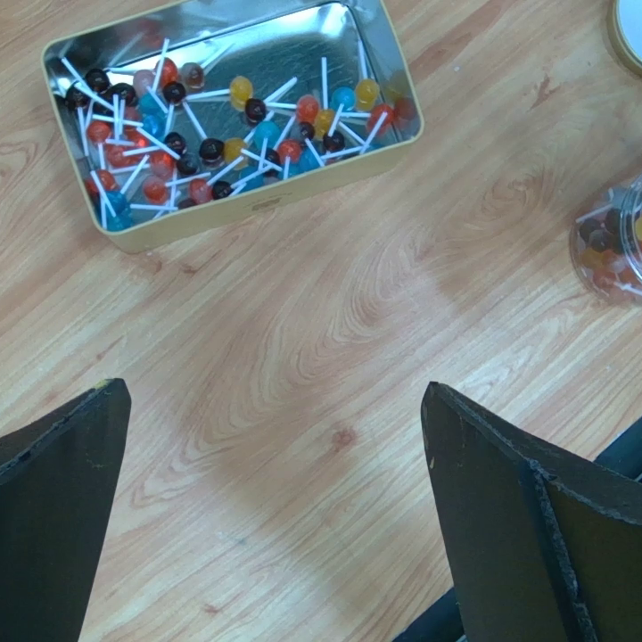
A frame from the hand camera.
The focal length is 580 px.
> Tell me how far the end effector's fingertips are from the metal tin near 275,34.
approx. 29.9 centimetres
